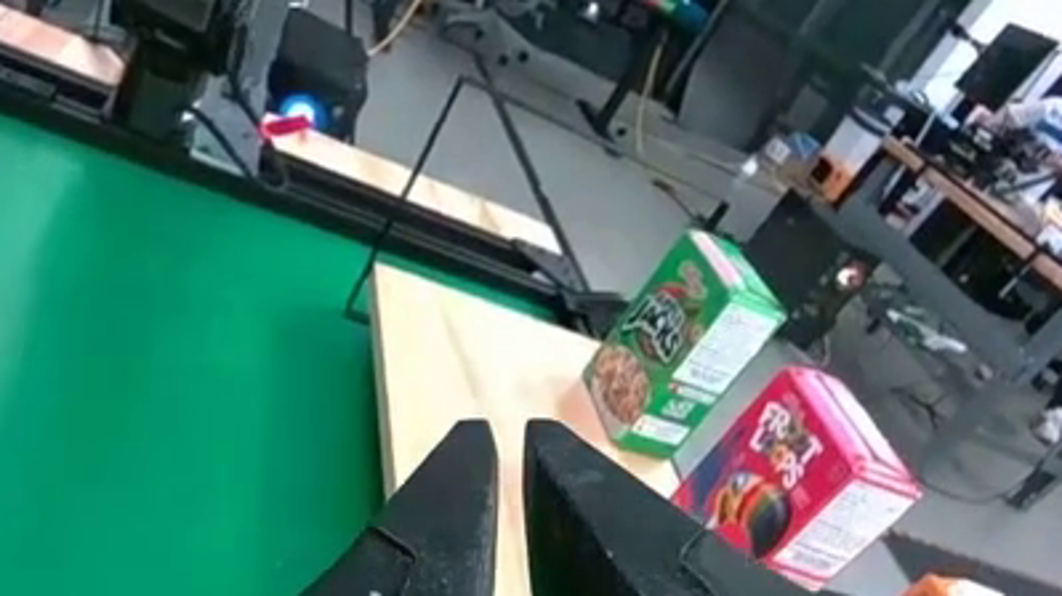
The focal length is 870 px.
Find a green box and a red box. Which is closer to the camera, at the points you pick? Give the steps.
Green box: pixel (704, 315), depth ≈ 48.2 cm
Red box: pixel (799, 485), depth ≈ 38.8 cm
Compare the depths: 38.8 < 48.2
Answer: red box
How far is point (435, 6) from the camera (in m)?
4.515
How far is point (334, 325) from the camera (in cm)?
56.9
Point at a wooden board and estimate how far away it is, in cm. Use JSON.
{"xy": [475, 363], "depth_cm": 53.2}
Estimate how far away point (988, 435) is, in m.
3.168
